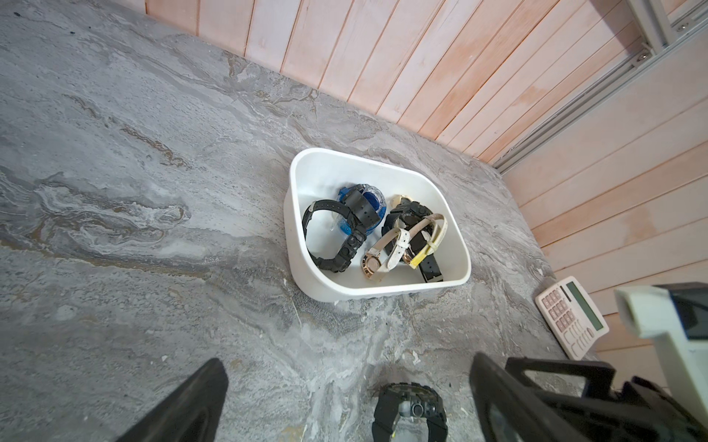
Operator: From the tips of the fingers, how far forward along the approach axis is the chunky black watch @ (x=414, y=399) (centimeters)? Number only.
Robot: 6.8
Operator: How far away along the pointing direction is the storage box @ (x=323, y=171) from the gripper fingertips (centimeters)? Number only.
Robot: 23.8
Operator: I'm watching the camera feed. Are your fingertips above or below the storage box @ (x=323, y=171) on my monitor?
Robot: Below.
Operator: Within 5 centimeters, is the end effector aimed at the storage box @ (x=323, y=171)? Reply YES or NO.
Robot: YES.
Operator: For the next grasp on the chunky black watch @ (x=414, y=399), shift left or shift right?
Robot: right
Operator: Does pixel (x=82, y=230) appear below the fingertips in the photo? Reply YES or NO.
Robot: NO.
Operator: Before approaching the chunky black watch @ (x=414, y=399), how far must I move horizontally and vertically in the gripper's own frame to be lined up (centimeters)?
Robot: 5.9 to the right, then 13.9 down
